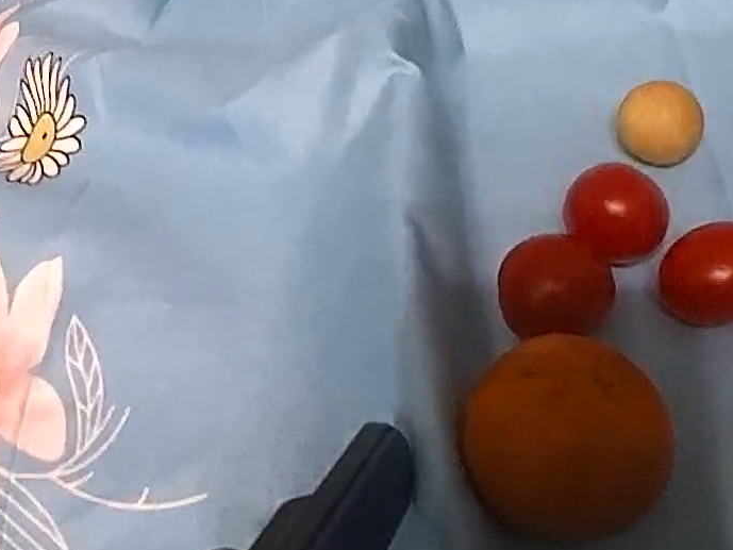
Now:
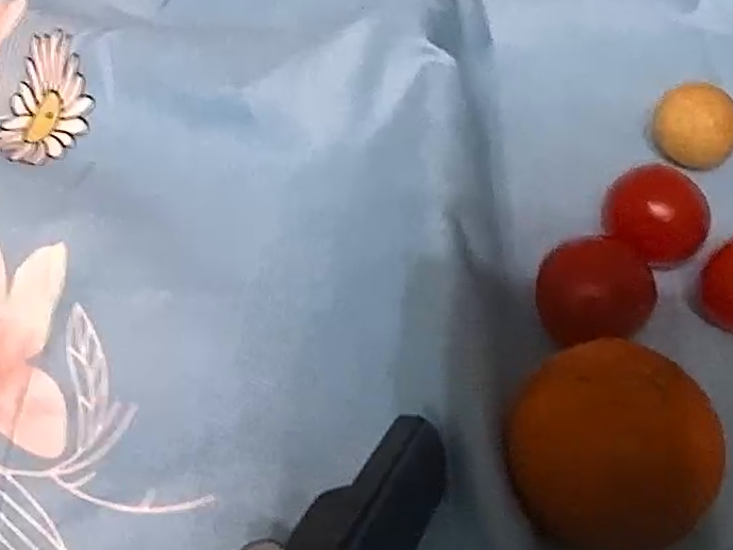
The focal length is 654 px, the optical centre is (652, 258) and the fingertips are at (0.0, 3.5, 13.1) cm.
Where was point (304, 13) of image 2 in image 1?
[283, 29]
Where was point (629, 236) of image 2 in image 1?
[587, 234]
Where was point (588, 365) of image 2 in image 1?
[535, 361]
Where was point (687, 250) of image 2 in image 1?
[646, 246]
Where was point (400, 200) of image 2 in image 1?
[371, 207]
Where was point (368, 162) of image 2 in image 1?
[343, 171]
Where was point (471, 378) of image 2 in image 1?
[430, 376]
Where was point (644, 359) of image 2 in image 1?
[590, 354]
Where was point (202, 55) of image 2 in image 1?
[187, 73]
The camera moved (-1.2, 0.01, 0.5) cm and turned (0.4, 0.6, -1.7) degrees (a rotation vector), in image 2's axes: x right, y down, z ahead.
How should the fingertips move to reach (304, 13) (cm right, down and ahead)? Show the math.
Match in image 1: (283, 29)
Lens distortion: too large to triangulate
Depth ~ 18.6 cm
Right of the camera ~ -11.7 cm
Down from the camera ~ -8.2 cm
Offset = (right, down, depth) - fingertips = (-11.7, -8.2, 18.6) - (0.0, 3.5, 13.1) = (-11.7, -11.7, 5.5) cm
Between the fingers? no
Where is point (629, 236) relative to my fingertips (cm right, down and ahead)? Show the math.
Match in image 1: (587, 234)
Lens distortion: small
With the camera's turn undone = (587, 234) rotated by (-0.4, -0.6, 1.7) degrees = (581, 237)
Parallax in x = 581 - 629 = -48 px
Pixels from centre = 581 - 652 = -71 px
Depth = (focal length * move right - pixels from centre * move ahead) / parallax = (654 * (-1.2) - (-71) * 0.5) / (-48) = (-784.8 - (-35.5)) / (-48) = -749.3 / (-48) = 15.6 cm
Right of the camera = (x - centre x) * depth / focal length = (629 - 652) * 15.6 / 654 = -0.5 cm
Down from the camera = (y - centre y) * depth / focal length = (236 - 258) * 15.6 / 654 = -0.5 cm
Offset = (right, down, depth) - fingertips = (-0.5, -0.5, 15.6) - (0.0, 3.5, 13.1) = (-0.5, -4.0, 2.5) cm
Between the fingers? no
